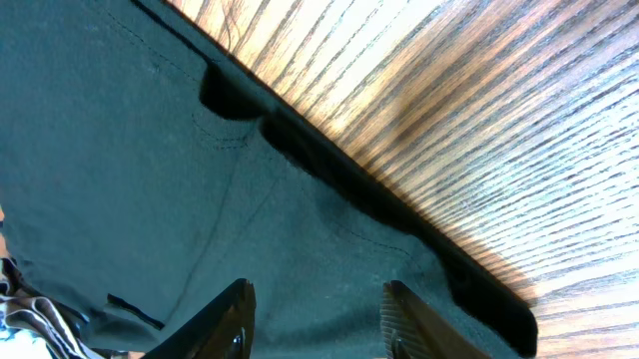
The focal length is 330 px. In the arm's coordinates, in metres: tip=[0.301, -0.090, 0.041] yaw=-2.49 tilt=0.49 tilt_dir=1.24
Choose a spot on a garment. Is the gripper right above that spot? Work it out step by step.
Garment: pixel (161, 207)
Going straight down, the gripper lands at: (366, 194)
Gap right in the image ~ -0.132 m
Gap up in the image ~ -0.062 m
Image right, in the arm's axes = (cos(yaw), sin(yaw)) = (cos(-2.49), sin(-2.49)) = (-0.795, -0.606)
Image up, in the arm's axes = (-sin(yaw), cos(yaw)) = (0.606, -0.795)
Move = gap right * image right + gap up * image up = -0.132 * (-0.795, -0.606) + (-0.062) * (0.606, -0.795) = (0.067, 0.129) m
Target = tip + move = (0.301, -0.090) + (0.067, 0.129) = (0.368, 0.039) m
Distance to move = sqrt(0.067**2 + 0.129**2) = 0.145 m
Lined up (within 0.02 m)? 0.145 >= 0.02, so no
